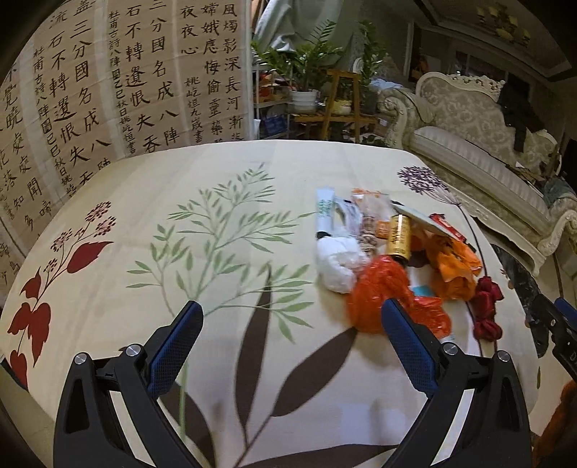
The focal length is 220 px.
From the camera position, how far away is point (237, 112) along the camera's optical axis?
2.931ft

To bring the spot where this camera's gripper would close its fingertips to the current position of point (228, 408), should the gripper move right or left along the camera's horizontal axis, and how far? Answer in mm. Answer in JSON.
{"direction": "left", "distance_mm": 41}

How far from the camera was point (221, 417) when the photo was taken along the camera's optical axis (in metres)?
0.106

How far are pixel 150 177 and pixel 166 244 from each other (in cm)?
19.8

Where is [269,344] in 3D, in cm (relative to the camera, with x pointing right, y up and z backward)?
(-1.5, -7.4, -14.8)

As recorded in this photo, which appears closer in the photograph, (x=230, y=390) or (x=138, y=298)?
(x=230, y=390)

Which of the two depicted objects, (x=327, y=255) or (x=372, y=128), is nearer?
(x=327, y=255)

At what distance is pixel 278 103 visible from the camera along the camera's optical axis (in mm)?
1211

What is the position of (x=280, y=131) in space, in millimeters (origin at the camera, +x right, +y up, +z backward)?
(-76, 760, -1381)

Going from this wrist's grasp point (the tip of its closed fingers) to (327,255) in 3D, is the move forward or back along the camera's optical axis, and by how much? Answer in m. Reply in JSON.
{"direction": "forward", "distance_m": 0.035}

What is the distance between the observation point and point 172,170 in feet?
1.113

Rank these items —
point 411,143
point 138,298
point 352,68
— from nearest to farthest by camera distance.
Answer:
point 138,298 → point 411,143 → point 352,68

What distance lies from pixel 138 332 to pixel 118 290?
5.8 centimetres

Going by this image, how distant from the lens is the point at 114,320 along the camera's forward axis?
14.4cm

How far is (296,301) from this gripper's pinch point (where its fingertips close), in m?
0.046

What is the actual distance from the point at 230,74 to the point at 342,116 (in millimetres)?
661

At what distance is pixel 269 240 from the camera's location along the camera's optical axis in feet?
0.727

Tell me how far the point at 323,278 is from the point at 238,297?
2.79 inches

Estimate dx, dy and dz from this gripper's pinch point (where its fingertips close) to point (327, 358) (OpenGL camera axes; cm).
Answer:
(2.6, -4.8, -1.1)

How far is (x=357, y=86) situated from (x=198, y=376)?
1.342 m

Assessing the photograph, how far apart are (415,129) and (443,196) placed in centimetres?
138.6

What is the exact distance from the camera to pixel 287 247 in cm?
21.5

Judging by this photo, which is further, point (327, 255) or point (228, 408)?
point (327, 255)

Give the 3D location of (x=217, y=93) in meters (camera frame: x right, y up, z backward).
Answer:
(-0.320, 0.649, -0.766)

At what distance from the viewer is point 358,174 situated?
1.069 ft

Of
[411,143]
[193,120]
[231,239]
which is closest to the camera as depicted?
[231,239]

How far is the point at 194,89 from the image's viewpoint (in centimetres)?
68.3
